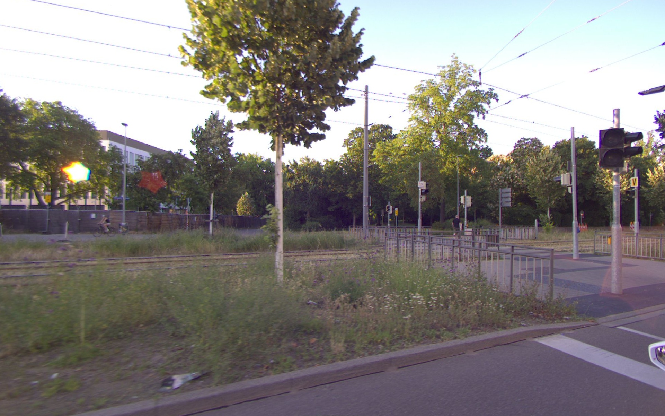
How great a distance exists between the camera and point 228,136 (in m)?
17.2

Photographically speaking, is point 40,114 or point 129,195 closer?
point 129,195

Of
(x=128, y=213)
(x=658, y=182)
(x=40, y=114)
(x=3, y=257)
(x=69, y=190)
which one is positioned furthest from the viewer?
(x=69, y=190)

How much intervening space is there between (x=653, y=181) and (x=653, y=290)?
136 ft

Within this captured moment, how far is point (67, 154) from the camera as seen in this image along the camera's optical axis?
168 feet

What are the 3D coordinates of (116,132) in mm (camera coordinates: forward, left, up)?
(79126, 50660, 17264)

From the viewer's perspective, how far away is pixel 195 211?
1952 inches

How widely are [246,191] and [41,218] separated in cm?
4613

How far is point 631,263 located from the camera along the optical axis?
1122 centimetres

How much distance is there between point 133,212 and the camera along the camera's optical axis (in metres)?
33.1

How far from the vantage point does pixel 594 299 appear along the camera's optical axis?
6.28m

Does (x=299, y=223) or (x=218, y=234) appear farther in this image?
(x=299, y=223)

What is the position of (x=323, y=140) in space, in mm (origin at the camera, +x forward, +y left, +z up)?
(6125, 213, 1200)

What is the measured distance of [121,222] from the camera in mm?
26520

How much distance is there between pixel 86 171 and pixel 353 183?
42966mm

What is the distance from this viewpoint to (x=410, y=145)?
51276 millimetres

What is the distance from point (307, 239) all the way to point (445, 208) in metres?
49.5

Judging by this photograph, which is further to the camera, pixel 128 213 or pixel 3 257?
pixel 128 213

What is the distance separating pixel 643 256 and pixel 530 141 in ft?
118

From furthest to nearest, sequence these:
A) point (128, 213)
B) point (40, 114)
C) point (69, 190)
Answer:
point (69, 190) > point (40, 114) > point (128, 213)

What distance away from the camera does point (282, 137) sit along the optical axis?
621 centimetres

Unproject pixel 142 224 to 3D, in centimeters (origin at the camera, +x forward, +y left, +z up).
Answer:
(3346, 1891, -127)

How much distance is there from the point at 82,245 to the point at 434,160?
1292 inches
